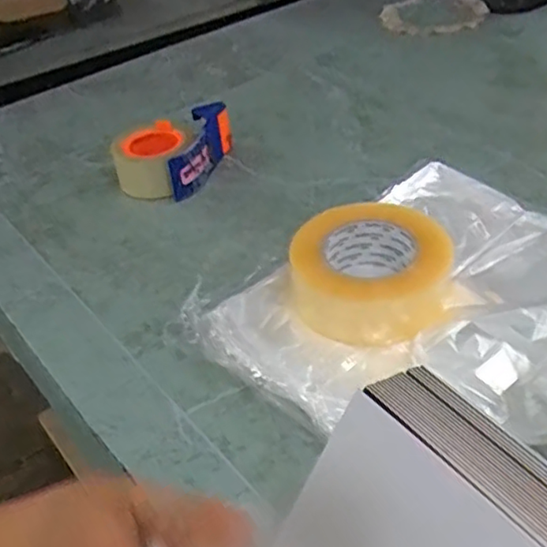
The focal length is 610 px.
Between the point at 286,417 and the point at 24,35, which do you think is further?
the point at 24,35

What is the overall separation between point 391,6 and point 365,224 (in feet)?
2.793

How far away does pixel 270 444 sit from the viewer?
462 mm

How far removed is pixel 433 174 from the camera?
0.677 meters

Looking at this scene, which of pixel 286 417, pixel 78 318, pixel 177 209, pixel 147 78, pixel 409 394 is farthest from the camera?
pixel 147 78

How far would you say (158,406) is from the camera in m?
0.494

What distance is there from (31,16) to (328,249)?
1491mm

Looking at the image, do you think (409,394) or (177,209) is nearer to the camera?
(409,394)

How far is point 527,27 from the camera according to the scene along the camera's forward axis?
1096 millimetres

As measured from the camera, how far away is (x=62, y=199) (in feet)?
2.477

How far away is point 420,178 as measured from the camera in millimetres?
671

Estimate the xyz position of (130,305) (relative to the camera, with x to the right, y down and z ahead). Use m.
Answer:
(-0.142, 0.032, 0.599)

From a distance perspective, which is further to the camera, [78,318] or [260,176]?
[260,176]

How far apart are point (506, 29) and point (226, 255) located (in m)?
0.769

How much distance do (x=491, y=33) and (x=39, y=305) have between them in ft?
2.976

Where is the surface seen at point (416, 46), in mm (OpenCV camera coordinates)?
(246, -392, 1098)

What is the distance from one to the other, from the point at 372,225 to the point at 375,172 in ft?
0.779

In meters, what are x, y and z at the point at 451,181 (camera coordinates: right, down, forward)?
(0.189, -0.097, 0.671)

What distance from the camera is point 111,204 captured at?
73.2 cm

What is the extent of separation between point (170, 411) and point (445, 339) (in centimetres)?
22.2

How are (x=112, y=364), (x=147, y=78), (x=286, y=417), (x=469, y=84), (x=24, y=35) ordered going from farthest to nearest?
(x=24, y=35) → (x=147, y=78) → (x=469, y=84) → (x=112, y=364) → (x=286, y=417)

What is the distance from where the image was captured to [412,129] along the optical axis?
0.858 m

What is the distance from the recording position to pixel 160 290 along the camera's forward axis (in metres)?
0.606
